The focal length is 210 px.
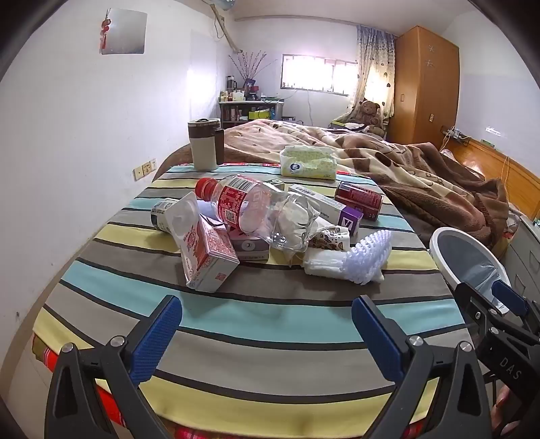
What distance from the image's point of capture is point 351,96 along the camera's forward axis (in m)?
2.051

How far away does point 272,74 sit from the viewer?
210.5 cm

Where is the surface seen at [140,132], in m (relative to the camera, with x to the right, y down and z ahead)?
(-0.886, -0.723, 1.110)

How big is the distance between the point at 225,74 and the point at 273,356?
112.51 inches

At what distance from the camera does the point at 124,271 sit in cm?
22.2

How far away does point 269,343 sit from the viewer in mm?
169

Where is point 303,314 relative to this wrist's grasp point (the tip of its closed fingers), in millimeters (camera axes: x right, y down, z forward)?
(36, 43, 65)

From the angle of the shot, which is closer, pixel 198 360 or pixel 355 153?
pixel 198 360

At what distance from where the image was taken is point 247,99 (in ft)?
6.984

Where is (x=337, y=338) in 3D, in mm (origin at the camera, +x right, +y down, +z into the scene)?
(66, 96, 172)

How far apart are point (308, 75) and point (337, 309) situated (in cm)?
288.4

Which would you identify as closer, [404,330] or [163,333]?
[163,333]

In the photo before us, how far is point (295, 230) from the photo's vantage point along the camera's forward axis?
19.2 centimetres

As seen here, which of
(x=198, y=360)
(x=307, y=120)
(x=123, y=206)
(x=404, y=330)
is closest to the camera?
(x=198, y=360)

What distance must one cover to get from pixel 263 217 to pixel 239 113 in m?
2.557

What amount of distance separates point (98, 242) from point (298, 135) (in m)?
1.181

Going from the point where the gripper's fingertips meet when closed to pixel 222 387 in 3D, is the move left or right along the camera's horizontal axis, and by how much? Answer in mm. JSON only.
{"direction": "left", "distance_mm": 36}

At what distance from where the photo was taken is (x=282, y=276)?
0.236 meters

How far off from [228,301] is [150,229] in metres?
0.194

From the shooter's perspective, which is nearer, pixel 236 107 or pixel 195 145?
pixel 195 145

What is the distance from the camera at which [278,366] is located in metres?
0.151

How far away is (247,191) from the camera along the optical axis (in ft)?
0.669

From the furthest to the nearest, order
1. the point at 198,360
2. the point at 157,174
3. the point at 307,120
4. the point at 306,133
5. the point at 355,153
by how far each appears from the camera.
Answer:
the point at 307,120
the point at 306,133
the point at 355,153
the point at 157,174
the point at 198,360

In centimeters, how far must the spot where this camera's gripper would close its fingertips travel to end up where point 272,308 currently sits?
7.9

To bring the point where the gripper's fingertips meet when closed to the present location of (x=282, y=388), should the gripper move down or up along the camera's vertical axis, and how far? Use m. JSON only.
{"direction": "down", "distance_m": 0.087}

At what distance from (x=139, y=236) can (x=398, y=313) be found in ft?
1.219

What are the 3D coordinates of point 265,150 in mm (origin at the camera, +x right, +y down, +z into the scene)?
(-11, -347, 787)
